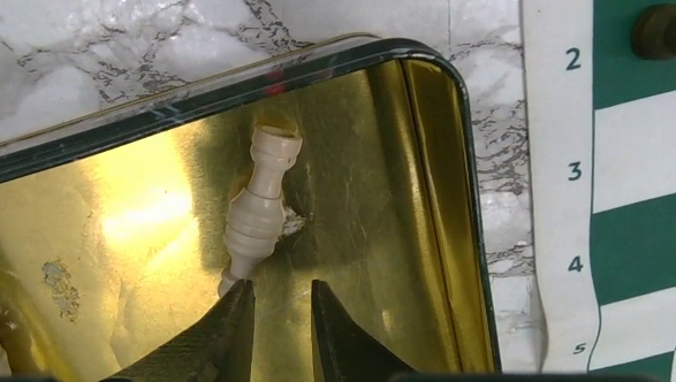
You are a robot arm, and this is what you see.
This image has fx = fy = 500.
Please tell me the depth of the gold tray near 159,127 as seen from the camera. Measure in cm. Depth: 10 centimetres.
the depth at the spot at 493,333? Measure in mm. It's 129 millimetres away.
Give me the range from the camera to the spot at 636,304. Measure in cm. 20 centimetres, roughly.
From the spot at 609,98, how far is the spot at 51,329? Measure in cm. My estimate is 20 centimetres.
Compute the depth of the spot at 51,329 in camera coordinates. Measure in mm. The camera is 164 millimetres from the spot at 51,329.
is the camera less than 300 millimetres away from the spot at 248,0 yes
